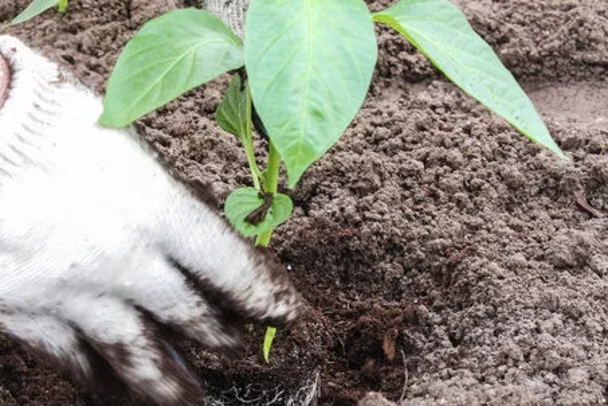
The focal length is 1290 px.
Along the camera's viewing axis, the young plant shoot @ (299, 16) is 0.531 m out.
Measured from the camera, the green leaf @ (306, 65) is 0.518 m away.
